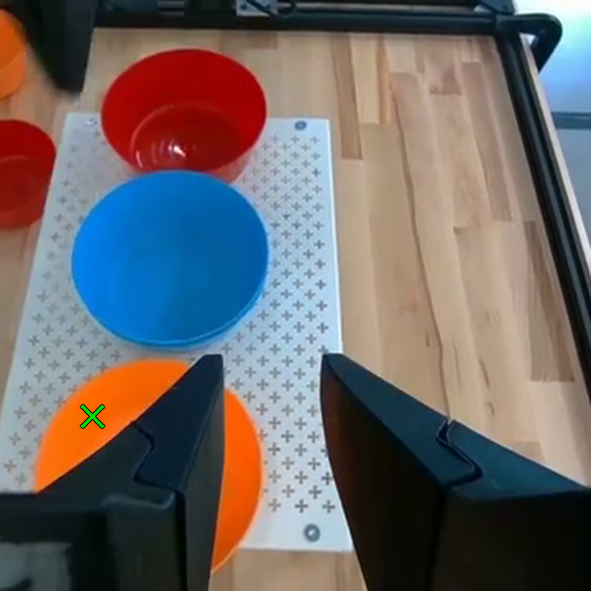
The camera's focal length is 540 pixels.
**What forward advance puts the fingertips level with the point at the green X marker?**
16.2 centimeters.

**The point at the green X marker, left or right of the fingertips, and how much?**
Left: 9.1 centimeters.

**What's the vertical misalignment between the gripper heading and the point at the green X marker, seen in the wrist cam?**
Down: 11.5 centimeters.

